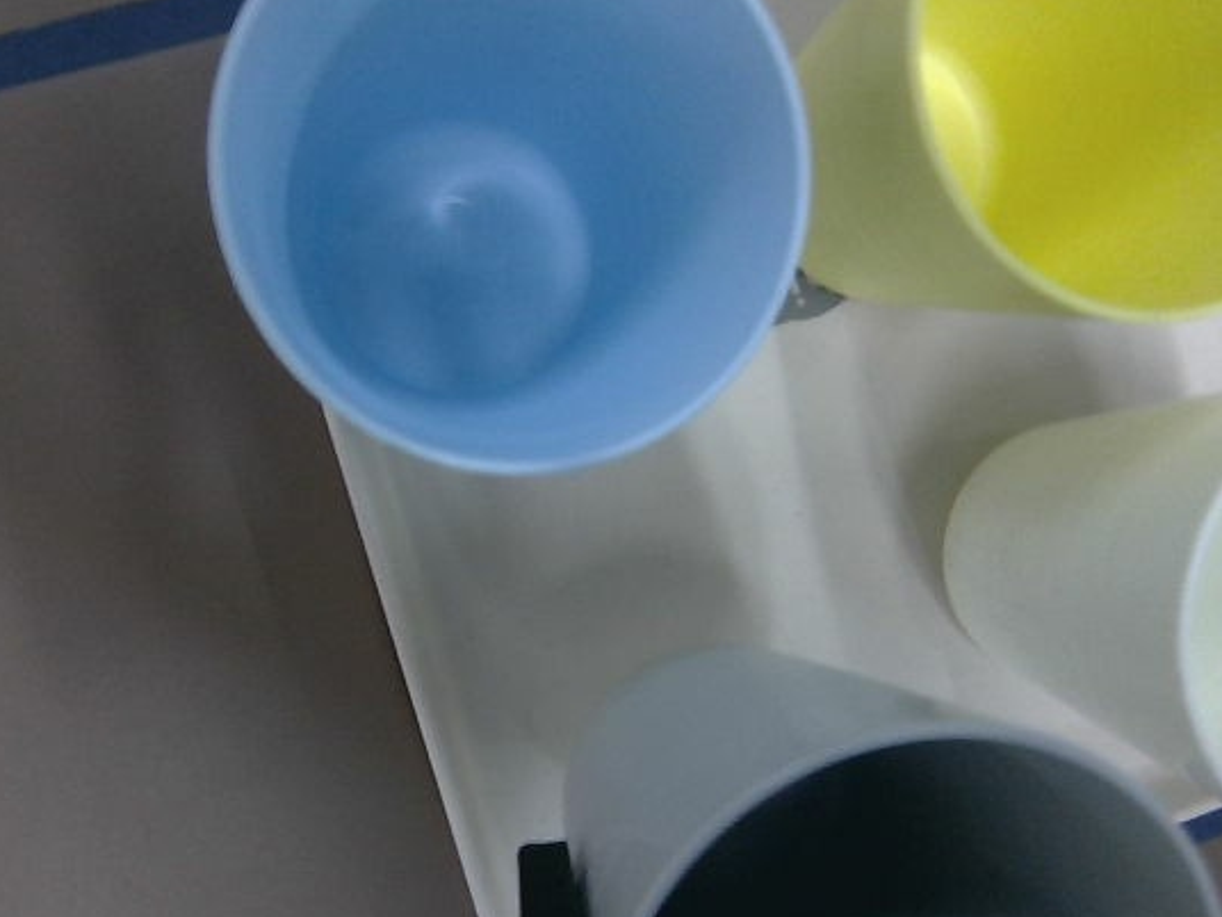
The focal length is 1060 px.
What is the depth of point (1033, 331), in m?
0.232
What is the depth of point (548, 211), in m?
0.209
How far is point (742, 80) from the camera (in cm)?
14.0
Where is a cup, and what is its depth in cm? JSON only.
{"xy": [509, 206], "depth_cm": 20.9}
